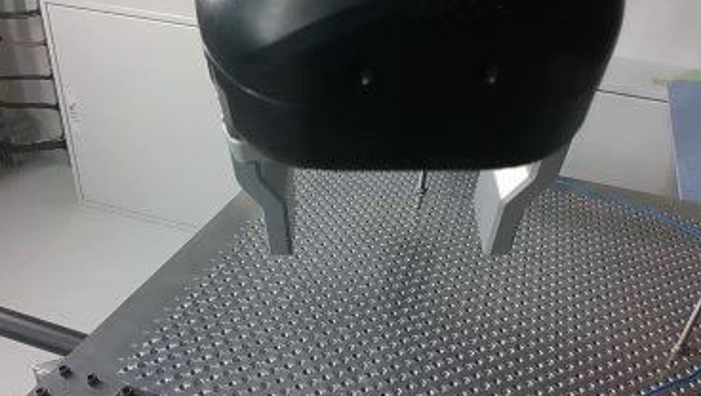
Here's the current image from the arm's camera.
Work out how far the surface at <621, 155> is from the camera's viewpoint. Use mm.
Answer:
1397 mm.
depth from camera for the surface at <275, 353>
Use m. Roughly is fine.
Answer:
0.58 m.
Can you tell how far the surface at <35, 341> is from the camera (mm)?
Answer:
612 mm.
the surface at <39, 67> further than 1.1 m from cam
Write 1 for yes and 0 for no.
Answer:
1
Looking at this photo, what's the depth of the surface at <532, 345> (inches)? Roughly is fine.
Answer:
25 in.
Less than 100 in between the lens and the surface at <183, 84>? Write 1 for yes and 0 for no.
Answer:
1
